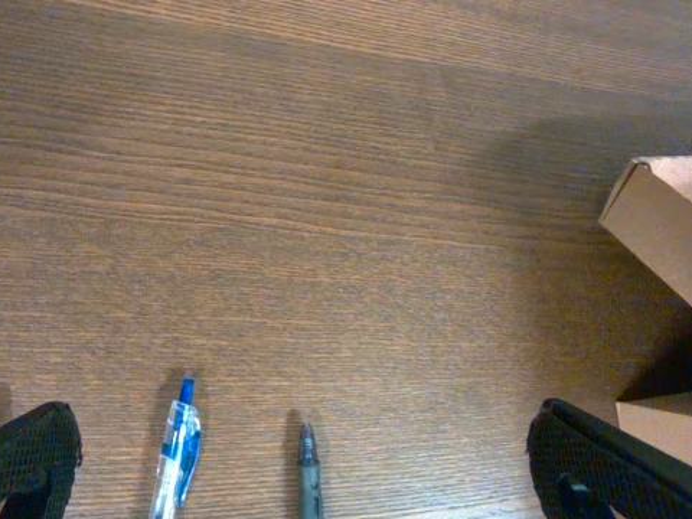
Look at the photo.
In this picture, how far from the camera is the surface at (343, 205) in millimeters? No need to be exact. Say it as you would aloud.

Two hundred forty-three millimetres

Is the surface at (237, 268) more distant from the camera than 100 millimetres? Yes or no?

Yes

Tell me how far into the scene the surface at (326, 287) sits, measured from the camera. (in millimeters) No need to be exact. Say it as you would aloud.

Two hundred thirty-five millimetres

